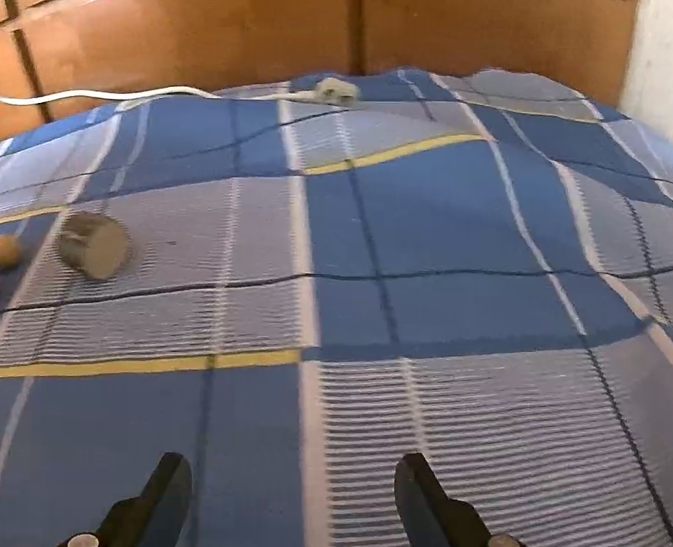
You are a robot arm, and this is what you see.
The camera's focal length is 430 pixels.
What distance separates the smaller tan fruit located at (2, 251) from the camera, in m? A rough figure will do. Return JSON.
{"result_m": 0.21}
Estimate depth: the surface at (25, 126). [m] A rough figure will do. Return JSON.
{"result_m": 0.42}
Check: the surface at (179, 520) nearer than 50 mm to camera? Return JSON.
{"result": false}
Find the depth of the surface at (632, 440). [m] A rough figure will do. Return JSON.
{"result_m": 0.13}
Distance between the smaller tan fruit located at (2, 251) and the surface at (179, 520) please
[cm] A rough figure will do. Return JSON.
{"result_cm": 23}
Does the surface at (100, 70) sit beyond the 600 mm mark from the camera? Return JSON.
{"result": false}
